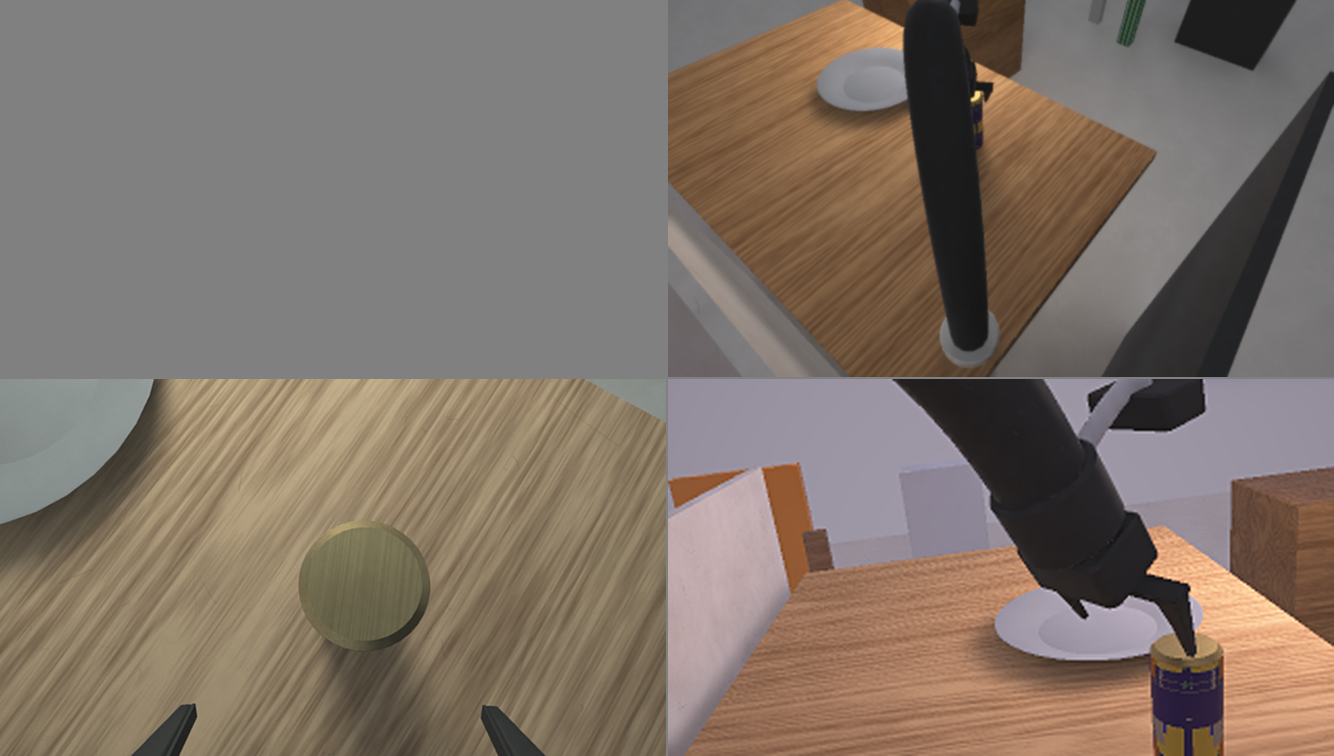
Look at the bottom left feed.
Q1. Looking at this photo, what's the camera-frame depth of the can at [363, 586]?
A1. The camera is 166 mm from the can at [363, 586].

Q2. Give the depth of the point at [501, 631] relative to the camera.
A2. About 293 mm.

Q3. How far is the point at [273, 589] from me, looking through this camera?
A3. The point at [273, 589] sits about 302 mm away.

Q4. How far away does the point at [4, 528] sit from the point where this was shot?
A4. It's roughly 315 mm from the lens.

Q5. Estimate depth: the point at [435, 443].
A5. 319 mm.

